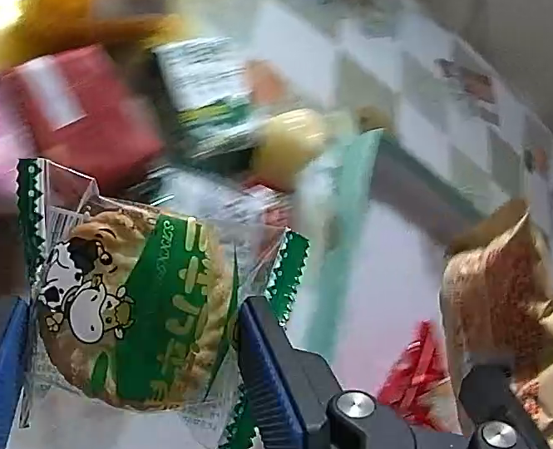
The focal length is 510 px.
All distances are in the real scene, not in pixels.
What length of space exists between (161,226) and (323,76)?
0.833 feet

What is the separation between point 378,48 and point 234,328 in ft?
1.102

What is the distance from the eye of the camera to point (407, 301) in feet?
1.077

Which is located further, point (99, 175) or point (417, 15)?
point (417, 15)

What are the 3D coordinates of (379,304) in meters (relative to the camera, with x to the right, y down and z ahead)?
(0.065, 0.049, 0.310)

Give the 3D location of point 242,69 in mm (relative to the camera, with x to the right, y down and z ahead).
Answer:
(-18, -92, 295)

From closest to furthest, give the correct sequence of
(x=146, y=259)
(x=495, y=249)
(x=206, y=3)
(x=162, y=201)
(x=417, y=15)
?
(x=146, y=259), (x=495, y=249), (x=162, y=201), (x=206, y=3), (x=417, y=15)

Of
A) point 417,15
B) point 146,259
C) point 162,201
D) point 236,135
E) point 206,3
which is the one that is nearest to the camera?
point 146,259

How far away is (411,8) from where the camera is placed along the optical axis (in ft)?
1.463

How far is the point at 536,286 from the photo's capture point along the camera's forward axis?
0.546 feet

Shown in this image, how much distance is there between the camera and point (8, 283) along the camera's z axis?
18.4 cm

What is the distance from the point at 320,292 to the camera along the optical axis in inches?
10.80

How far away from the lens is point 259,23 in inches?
12.52

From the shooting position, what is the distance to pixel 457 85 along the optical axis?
0.462m

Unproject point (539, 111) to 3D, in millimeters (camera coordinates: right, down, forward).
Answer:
(342, -128, 576)

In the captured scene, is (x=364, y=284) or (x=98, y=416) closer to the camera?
(x=98, y=416)

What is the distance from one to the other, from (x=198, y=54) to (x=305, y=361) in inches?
7.45

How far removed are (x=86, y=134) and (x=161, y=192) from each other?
0.040m

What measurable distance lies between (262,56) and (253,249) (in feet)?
0.659

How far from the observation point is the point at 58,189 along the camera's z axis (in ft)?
0.374

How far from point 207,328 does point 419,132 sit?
32.4 centimetres

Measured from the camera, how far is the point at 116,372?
0.358ft

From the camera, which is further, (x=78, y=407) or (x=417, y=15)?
(x=417, y=15)
